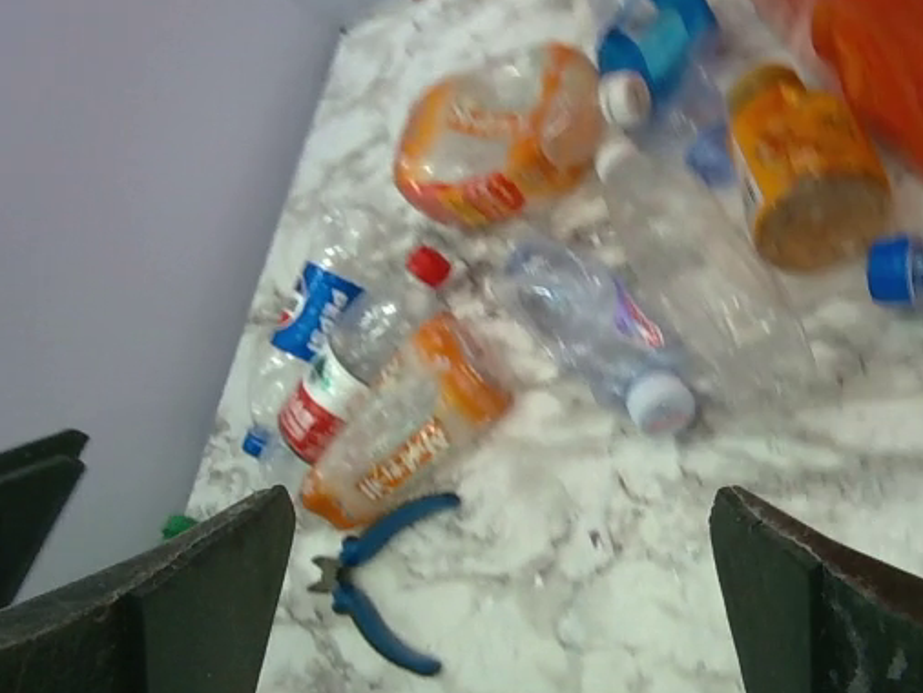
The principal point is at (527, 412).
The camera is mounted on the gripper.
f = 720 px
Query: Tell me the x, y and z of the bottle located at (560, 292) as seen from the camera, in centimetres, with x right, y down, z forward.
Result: (2.2, -7.8, 46.9)
